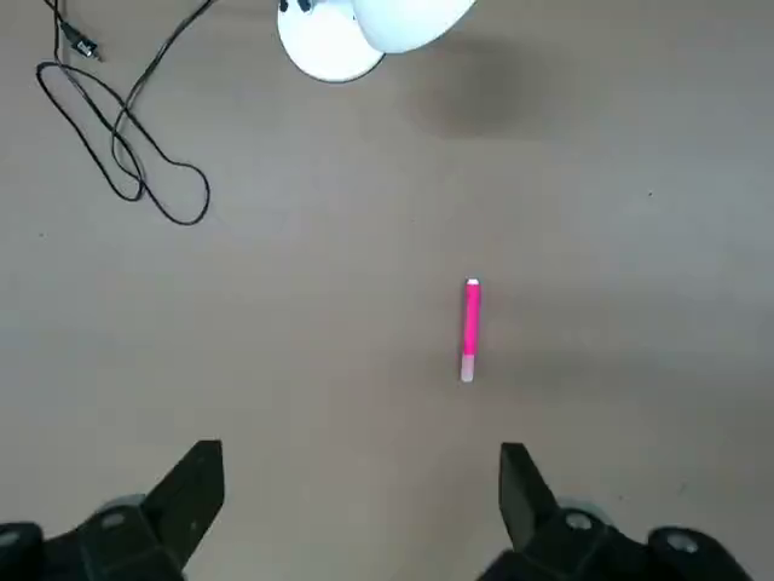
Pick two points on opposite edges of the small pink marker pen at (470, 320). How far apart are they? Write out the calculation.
Physical span ≈ 13.3 cm
Edge pixels: (467, 382), (473, 279)
Span in pixels = sqrt((473 - 467)^2 + (382 - 279)^2) = 103 px
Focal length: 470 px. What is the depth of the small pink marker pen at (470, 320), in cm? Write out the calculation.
Depth = focal length * physical span / span in pixels = 470 * 13.3 / 103 = 60.7 cm
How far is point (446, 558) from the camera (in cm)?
65.1
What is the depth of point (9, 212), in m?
0.613
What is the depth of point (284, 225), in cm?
60.4
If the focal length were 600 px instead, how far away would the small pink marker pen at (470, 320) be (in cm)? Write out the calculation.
Depth = focal length * physical span / span in pixels = 600 * 13.3 / 103 = 77.5 cm
